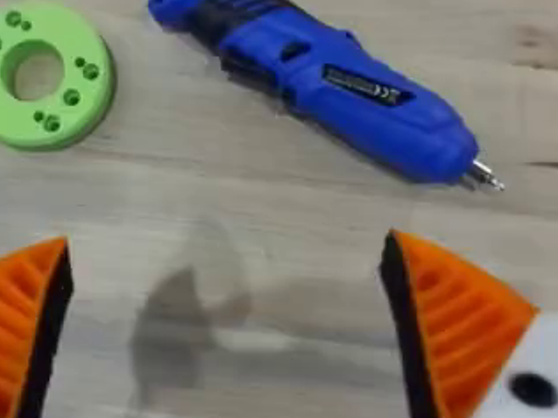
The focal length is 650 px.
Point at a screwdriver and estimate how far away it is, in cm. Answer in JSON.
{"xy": [318, 67], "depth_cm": 35.4}
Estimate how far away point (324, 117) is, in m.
0.36
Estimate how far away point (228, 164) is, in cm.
39.0
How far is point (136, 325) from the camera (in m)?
0.38
